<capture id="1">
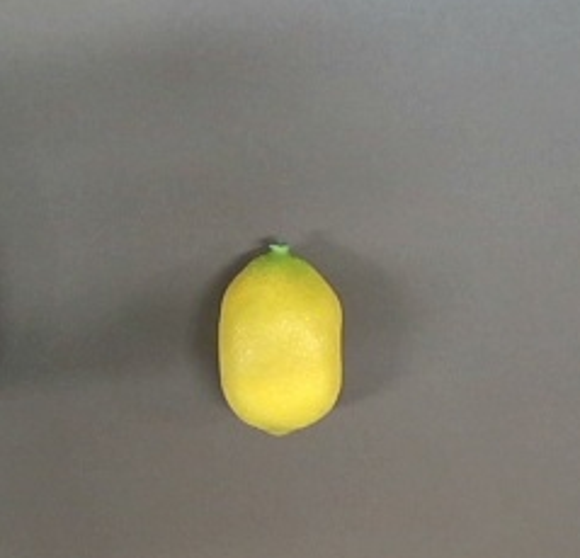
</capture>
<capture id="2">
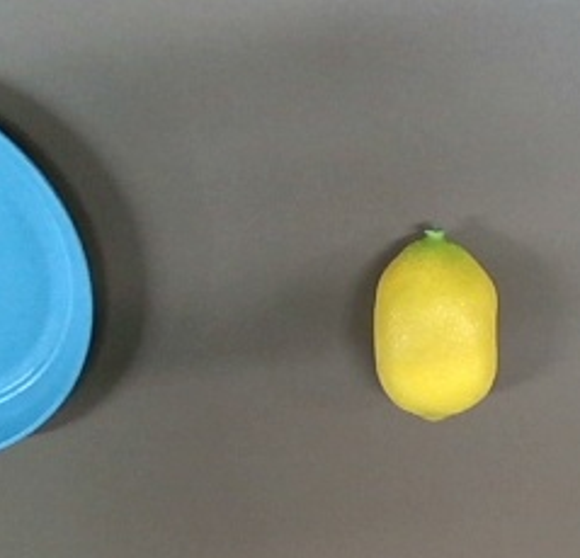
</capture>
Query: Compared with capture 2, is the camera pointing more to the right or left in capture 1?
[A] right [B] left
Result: [A] right
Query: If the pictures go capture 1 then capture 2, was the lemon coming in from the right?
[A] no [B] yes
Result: [A] no
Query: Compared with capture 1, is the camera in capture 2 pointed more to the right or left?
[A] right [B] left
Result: [B] left
